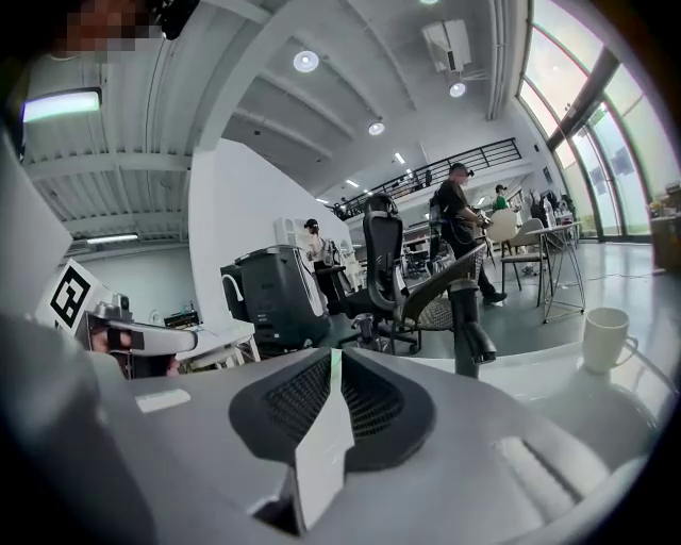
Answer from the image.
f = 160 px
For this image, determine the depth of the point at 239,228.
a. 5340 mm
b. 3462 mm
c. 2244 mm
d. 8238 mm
c
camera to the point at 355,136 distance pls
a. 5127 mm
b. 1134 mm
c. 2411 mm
a
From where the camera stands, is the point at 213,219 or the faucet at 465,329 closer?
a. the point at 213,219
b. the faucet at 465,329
b
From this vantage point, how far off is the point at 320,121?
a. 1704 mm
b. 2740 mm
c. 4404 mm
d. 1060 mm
c
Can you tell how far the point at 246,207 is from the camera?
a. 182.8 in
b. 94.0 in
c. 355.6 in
b
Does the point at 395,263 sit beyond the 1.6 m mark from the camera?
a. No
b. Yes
a
